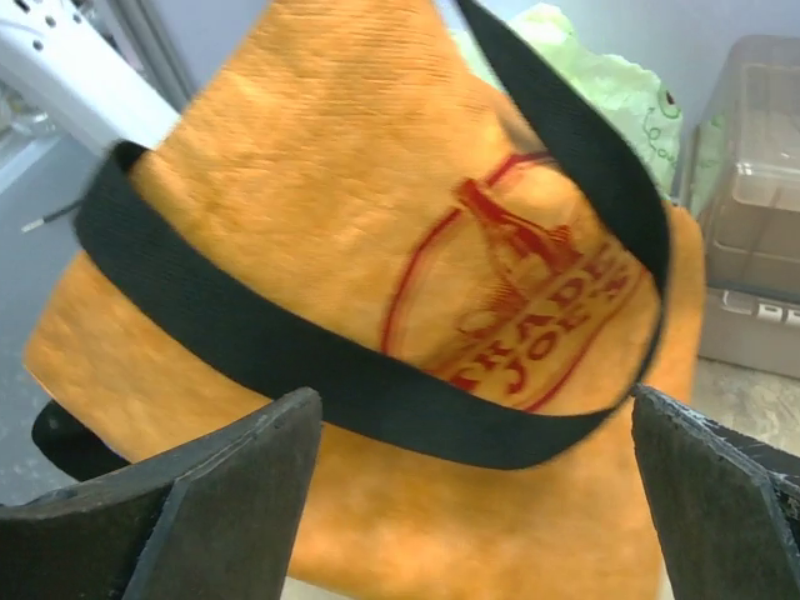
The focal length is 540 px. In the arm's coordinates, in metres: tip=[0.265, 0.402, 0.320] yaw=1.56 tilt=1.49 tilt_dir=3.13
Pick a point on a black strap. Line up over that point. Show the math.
Black strap: at (274, 353)
Spot straight below the gripper: (488, 536)
Offset right in the image ≈ -0.068 m
Offset up in the image ≈ 0.030 m
Image right, in the arm's axes = (cos(yaw), sin(yaw)) = (cos(1.56), sin(1.56)) = (0.011, 1.000)
Image up, in the arm's axes = (-sin(yaw), cos(yaw)) = (-1.000, 0.011)
Move = offset right × image right + offset up × image up = -0.068 × (0.011, 1.000) + 0.030 × (-1.000, 0.011) = (-0.031, -0.068) m
Goal = tip + move = (0.265, 0.402) + (-0.031, -0.068) = (0.234, 0.334) m
Length of the move = √((-0.031)² + (-0.068)²) = 0.075 m
Lined up before the move (within 0.02 m)? 0.075 ≥ 0.02, so no
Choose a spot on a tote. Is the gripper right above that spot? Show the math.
Tote: at (391, 236)
Spot straight below the gripper: (488, 536)
Offset right in the image ≈ -0.028 m
Offset up in the image ≈ 0.059 m
Image right, in the arm's axes = (cos(yaw), sin(yaw)) = (cos(1.56), sin(1.56)) = (0.011, 1.000)
Image up, in the arm's axes = (-sin(yaw), cos(yaw)) = (-1.000, 0.011)
Move = offset right × image right + offset up × image up = -0.028 × (0.011, 1.000) + 0.059 × (-1.000, 0.011) = (-0.059, -0.027) m
Goal = tip + move = (0.265, 0.402) + (-0.059, -0.027) = (0.206, 0.375) m
Length of the move = √((-0.059)² + (-0.027)²) = 0.065 m
Lined up (within 0.02 m)? 0.065 ≥ 0.02, so no
